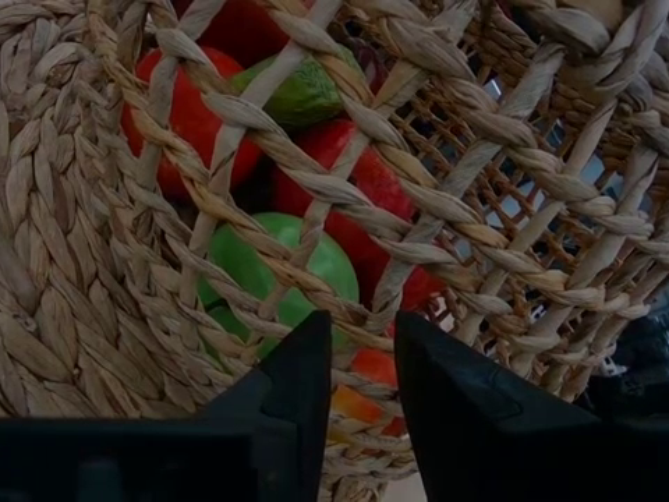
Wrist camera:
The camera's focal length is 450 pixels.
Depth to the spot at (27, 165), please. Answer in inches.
8.2 inches
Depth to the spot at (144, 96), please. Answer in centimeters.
13.1 centimeters
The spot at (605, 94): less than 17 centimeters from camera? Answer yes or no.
Yes
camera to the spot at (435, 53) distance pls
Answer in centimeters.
10.1 centimeters
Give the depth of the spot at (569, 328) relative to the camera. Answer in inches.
6.1 inches
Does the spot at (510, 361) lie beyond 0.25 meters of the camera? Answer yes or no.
No
